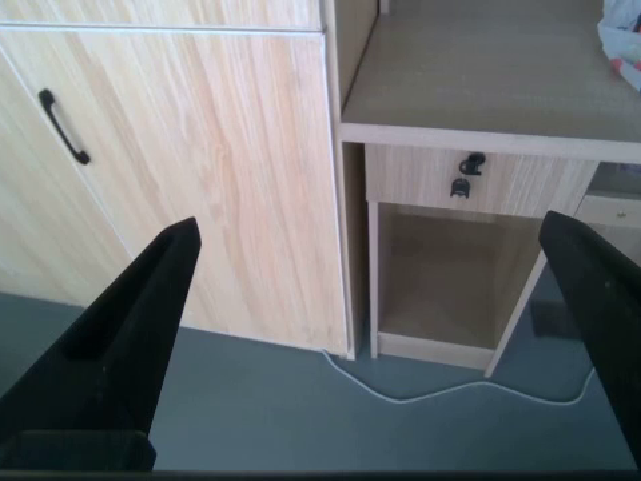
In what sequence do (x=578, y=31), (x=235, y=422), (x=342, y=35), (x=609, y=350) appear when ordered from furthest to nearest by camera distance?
1. (x=235, y=422)
2. (x=578, y=31)
3. (x=342, y=35)
4. (x=609, y=350)

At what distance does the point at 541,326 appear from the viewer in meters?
1.030

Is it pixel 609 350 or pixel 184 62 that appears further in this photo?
pixel 184 62

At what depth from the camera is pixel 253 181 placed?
0.623 meters

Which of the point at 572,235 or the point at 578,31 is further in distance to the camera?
the point at 578,31

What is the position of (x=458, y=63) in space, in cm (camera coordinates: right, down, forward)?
(18.8, -23.9, 59.0)

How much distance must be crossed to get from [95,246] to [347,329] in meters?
0.512

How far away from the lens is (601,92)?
0.527 metres

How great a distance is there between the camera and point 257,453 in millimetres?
903

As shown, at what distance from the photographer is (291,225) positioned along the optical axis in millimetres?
674

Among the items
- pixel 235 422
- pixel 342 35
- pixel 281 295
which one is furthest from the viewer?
pixel 235 422

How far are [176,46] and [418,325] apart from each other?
2.327 feet

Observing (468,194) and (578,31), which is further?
(578,31)

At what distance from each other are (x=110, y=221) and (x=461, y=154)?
1.942 ft

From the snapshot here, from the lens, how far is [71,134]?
2.084 ft

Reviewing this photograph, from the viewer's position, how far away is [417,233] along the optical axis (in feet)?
3.548

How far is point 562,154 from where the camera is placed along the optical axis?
0.490 metres

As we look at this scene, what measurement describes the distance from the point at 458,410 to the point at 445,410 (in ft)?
0.094

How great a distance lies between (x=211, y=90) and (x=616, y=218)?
0.534 metres

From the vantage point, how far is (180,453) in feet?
2.986

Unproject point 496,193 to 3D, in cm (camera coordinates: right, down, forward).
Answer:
(23.0, -6.2, 56.6)

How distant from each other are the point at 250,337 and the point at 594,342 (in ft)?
3.044

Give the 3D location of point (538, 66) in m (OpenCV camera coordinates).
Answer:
(0.289, -0.229, 0.573)
